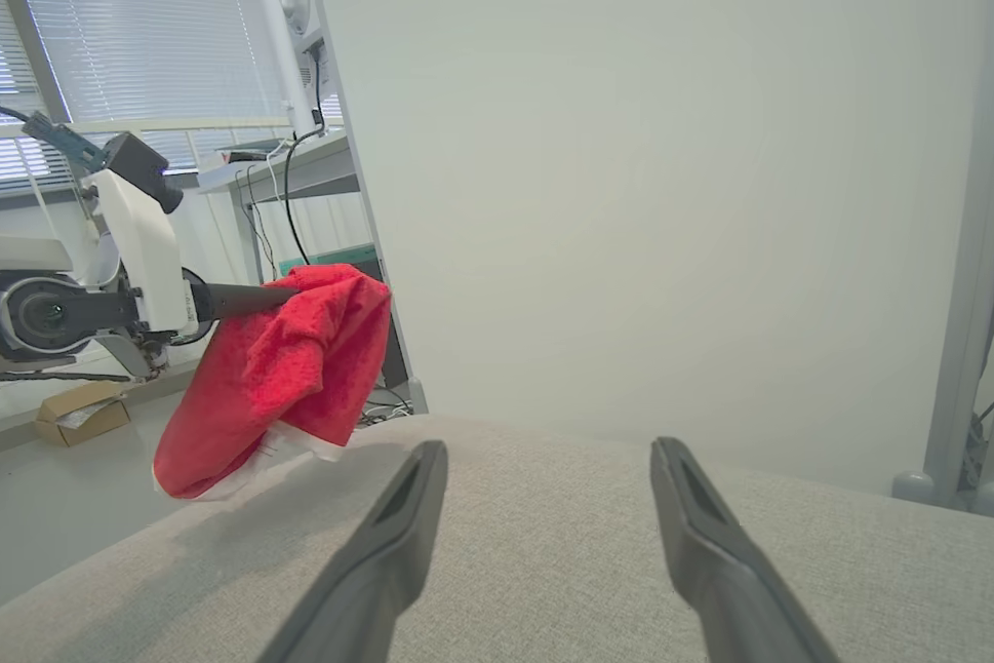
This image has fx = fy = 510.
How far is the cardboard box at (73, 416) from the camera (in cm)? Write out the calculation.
Actual span ≈ 32.1 cm
Edge pixels: (36, 430), (120, 400)
Span in the image = √((120 - 36)² + (430 - 400)²) = 89 px
Distance = focal length · actual span / span in the image = 510 · 32.1 / 89 = 183.9 cm
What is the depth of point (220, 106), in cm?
224.1
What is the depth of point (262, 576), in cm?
31.8
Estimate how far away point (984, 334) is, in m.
0.48
